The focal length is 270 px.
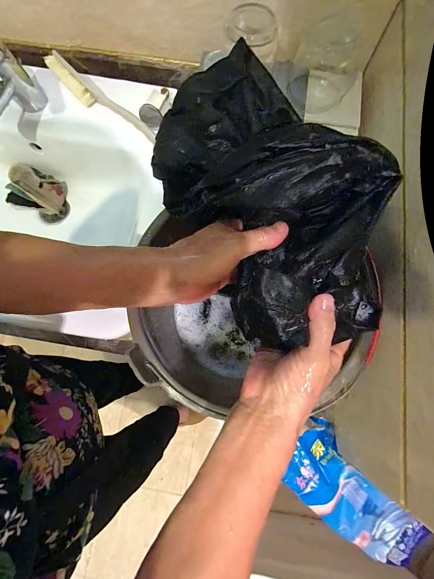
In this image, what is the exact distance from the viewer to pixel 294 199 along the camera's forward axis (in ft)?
0.69

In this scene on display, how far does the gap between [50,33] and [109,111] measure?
18.4 centimetres

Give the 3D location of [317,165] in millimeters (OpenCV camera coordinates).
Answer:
(73, -89, 194)

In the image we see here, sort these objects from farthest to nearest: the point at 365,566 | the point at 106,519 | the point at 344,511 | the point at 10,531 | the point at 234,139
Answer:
the point at 365,566 > the point at 106,519 > the point at 344,511 > the point at 234,139 > the point at 10,531

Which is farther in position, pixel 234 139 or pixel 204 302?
pixel 204 302

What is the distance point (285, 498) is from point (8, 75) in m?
1.50

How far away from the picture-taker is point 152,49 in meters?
0.47

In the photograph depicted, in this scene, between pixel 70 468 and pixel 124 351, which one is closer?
pixel 70 468

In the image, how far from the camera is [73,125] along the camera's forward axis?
0.46m

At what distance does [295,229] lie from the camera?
0.23 metres

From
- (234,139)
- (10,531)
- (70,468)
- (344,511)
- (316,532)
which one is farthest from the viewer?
(316,532)

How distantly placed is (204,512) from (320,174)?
0.822 feet

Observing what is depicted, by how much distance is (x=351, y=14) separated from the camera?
1.239 ft

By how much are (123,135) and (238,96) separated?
0.840ft

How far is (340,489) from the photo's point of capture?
14.88 inches

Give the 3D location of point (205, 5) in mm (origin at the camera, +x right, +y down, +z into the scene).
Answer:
(-18, -425, 402)

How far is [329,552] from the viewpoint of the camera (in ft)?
2.59

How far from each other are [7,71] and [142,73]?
21.9 cm

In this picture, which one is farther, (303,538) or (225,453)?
(303,538)

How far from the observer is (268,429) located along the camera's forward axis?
0.20 m

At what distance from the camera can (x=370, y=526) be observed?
0.37 meters

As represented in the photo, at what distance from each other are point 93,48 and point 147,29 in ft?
0.37

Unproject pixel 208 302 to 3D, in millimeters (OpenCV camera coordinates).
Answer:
(-13, 20, 425)
